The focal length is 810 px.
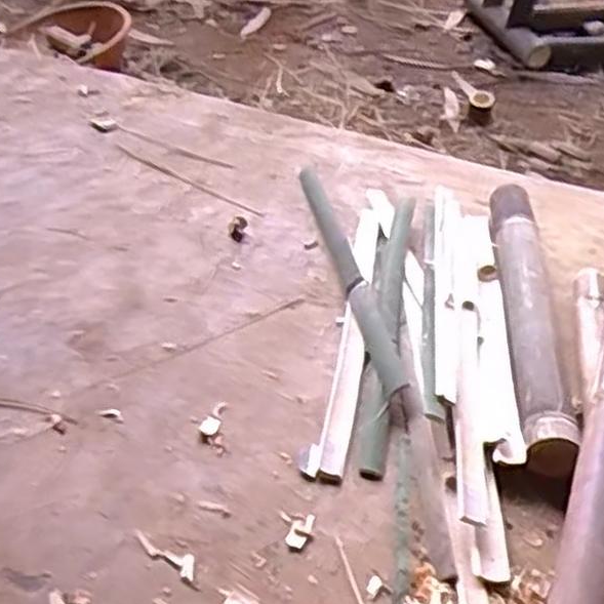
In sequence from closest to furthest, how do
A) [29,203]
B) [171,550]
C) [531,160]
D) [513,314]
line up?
[171,550], [513,314], [29,203], [531,160]

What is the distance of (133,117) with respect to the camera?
65.14 inches

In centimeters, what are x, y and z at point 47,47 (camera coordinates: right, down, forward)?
(-67.1, -66.6, 215.1)

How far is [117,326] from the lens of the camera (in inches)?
46.72

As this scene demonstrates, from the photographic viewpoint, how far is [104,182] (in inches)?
55.20

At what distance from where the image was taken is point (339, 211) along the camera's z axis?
1482 mm

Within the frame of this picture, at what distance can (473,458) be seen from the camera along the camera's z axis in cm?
100.6

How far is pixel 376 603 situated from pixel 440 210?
81.1 centimetres

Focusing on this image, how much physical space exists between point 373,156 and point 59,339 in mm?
812

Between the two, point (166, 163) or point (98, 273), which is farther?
point (166, 163)

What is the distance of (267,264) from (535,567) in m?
0.644

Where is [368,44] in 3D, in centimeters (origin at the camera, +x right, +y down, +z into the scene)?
(20.2, -79.3, 261.9)

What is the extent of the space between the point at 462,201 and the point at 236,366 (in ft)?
2.033

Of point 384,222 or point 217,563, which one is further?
point 384,222

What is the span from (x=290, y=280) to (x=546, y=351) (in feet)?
1.330

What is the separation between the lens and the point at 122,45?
2.201 m

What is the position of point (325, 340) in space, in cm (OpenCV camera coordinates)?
(3.4, 5.9, 120.8)

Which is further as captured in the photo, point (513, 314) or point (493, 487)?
point (513, 314)

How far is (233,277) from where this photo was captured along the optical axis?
131.5 centimetres

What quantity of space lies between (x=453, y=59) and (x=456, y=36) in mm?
131

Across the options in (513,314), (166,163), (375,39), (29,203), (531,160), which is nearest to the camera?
(513,314)

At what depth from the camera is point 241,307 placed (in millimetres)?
1252

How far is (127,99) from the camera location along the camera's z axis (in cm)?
173.3
